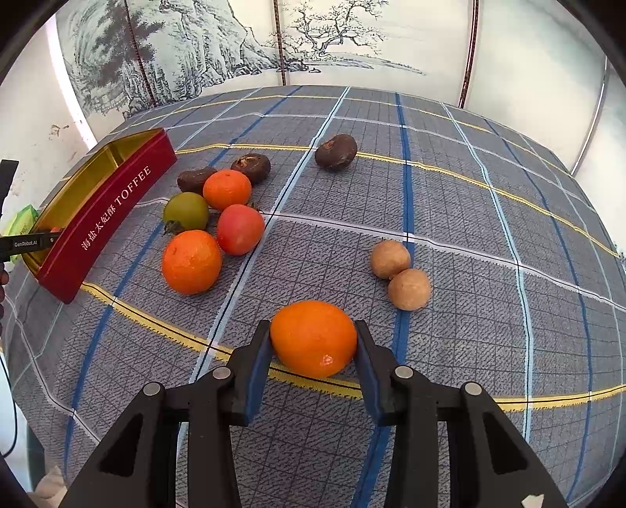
Consider the green tomato at pixel [186, 212]. Is the checked cloth at pixel [489, 235] to its right or its left in the image? Format: JSON
Answer: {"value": "right"}
When the green tomato at pixel [186, 212] is moved to the orange at pixel [313, 338], does it go right or left in the photo? Format: JSON
Answer: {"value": "right"}
To get to the orange at pixel [313, 338], which way along the depth axis does the green tomato at pixel [186, 212] move, closer to the camera or farther from it? Format: JSON
Answer: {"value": "closer"}
Does the orange at pixel [313, 338] have a width larger than 0.06 metres? Format: JSON
Answer: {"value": false}
Answer farther or closer: relative to the camera, which way must the checked cloth at pixel [489, 235] move to reach the orange at pixel [313, 338]? Format: JSON
Answer: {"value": "closer"}
In the camera image, is the green tomato at pixel [186, 212] up or down from the orange at pixel [313, 338]? Format: JSON
Answer: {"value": "up"}
On the screen, to get to the checked cloth at pixel [489, 235], which vertical direction does the orange at pixel [313, 338] need to take? Format: JSON
Answer: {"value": "up"}
